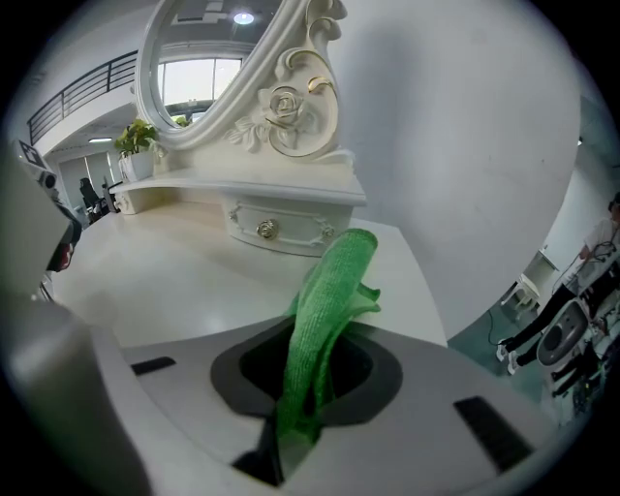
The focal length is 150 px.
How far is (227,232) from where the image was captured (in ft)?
0.737

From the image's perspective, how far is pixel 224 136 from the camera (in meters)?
0.222

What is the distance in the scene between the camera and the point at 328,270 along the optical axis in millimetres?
75

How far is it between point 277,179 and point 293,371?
0.579ft

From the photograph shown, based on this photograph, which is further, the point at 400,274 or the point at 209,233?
the point at 209,233

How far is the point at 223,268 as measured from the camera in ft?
0.529

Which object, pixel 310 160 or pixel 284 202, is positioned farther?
pixel 310 160

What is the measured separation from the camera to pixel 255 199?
154mm

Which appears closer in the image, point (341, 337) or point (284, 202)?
point (341, 337)

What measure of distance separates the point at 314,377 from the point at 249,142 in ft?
1.077

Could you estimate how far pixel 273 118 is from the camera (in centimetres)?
18.0

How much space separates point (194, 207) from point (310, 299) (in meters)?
0.381

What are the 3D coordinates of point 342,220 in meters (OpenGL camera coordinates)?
(0.037, 0.027, -0.156)

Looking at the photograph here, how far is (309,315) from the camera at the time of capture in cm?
7.0

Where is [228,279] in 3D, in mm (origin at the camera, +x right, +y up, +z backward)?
(-90, -38, -150)

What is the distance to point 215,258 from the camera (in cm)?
17.4

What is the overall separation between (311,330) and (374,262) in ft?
0.512

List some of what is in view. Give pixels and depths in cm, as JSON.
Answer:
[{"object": "cloth", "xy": [327, 290], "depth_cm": 7.1}, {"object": "small drawer knob", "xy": [267, 228], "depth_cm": 16.2}]
